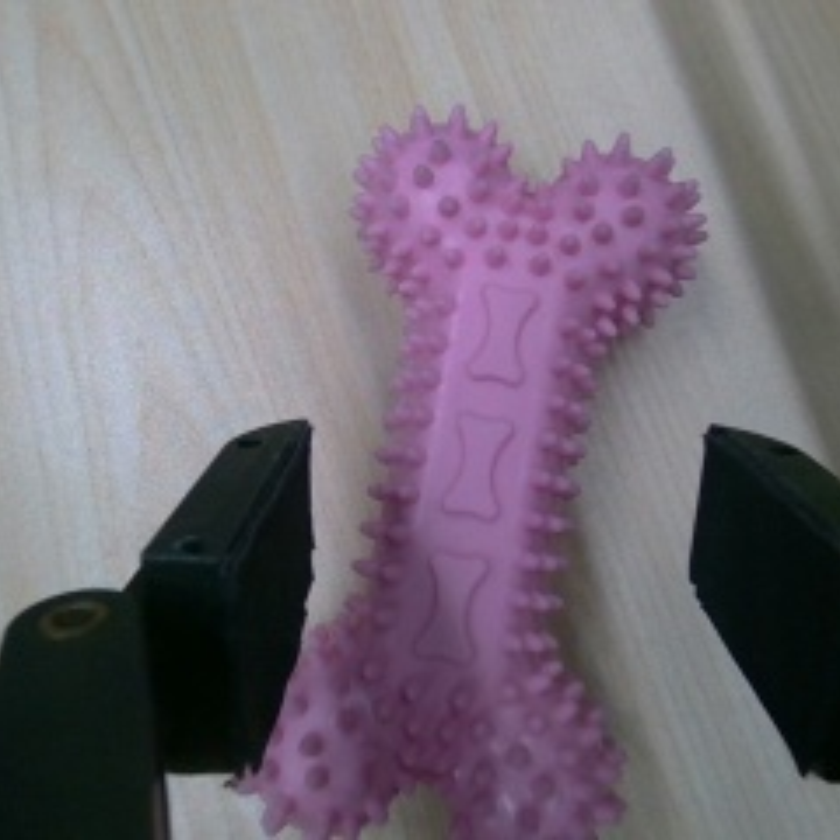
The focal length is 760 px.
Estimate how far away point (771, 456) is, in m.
0.087
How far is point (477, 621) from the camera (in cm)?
11.0
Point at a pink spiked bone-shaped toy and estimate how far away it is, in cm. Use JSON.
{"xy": [439, 701], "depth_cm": 10.8}
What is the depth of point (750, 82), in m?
0.152
